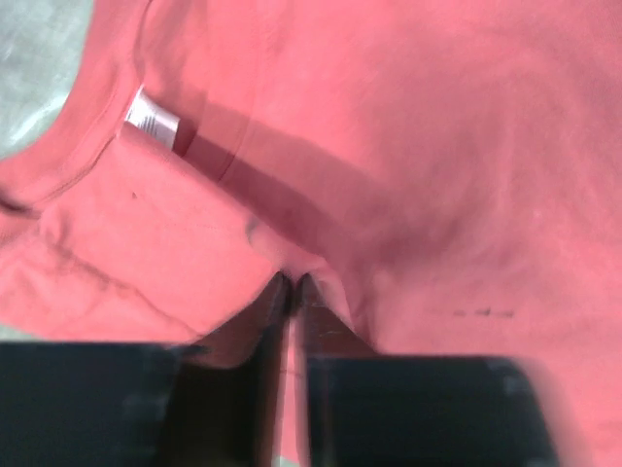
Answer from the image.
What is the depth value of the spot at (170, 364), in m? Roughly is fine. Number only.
0.03
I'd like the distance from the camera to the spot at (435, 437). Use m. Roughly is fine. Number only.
0.03
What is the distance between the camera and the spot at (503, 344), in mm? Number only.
232
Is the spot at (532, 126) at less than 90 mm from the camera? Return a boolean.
False
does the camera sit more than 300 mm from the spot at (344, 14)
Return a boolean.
False
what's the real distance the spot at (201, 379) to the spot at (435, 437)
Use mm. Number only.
25
